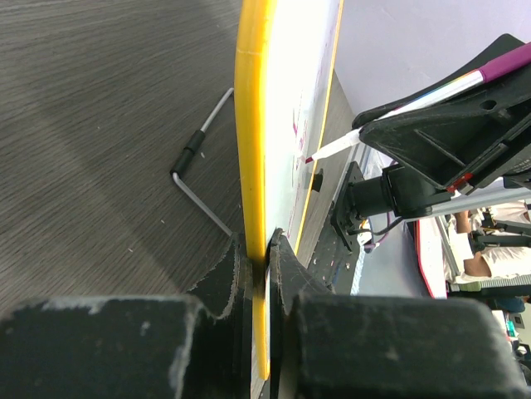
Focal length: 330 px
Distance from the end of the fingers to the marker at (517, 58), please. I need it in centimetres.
roughly 19.9cm
